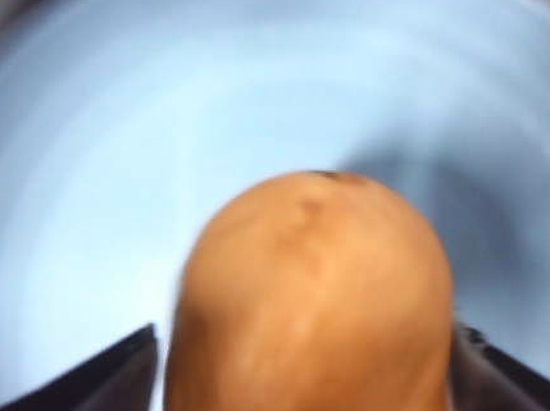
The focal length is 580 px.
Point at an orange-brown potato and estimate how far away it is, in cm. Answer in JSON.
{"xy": [308, 362], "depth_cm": 8.8}
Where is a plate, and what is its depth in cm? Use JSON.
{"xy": [222, 59], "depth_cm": 15.1}
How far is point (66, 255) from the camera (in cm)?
16.5
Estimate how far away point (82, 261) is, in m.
0.165
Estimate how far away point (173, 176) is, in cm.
15.9
